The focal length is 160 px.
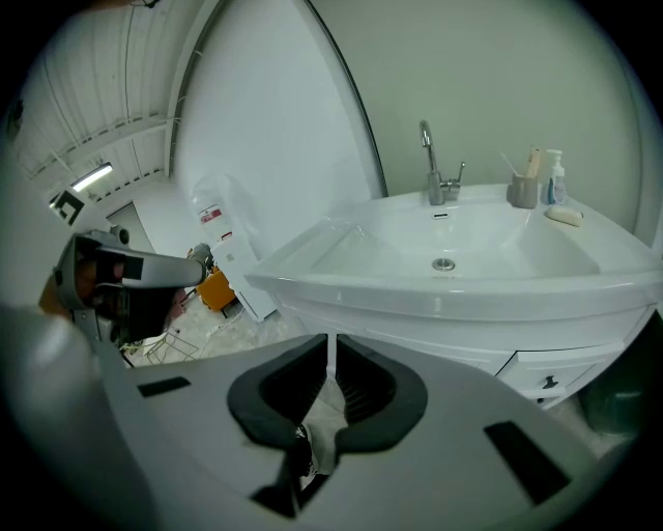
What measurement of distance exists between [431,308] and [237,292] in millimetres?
1513

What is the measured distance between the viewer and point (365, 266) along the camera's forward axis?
1.625 feet

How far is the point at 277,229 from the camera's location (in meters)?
1.097

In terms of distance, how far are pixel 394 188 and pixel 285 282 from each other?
2.148 ft

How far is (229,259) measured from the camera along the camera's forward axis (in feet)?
4.025

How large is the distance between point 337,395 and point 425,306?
860 mm

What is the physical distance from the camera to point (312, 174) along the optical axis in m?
0.711

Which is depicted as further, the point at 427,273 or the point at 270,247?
the point at 270,247

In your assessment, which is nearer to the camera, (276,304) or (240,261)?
(276,304)

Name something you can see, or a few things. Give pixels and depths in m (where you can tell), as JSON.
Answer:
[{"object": "faucet", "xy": [435, 189], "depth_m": 0.429}, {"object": "cup", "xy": [522, 186]}, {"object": "drawer handle", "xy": [549, 382]}, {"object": "basin", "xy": [456, 258], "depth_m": 0.398}]

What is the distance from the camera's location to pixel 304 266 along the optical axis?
391 mm

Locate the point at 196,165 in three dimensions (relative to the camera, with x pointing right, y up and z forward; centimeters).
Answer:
(-162.2, 115.4, 136.8)

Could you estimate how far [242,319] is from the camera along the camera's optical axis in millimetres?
1573

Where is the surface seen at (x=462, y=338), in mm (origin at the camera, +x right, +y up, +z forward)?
(215, -126, 195)

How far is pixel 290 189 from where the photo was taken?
832mm

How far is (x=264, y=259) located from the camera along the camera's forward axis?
47.0cm

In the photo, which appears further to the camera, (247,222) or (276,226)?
(247,222)

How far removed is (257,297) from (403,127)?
1641 millimetres
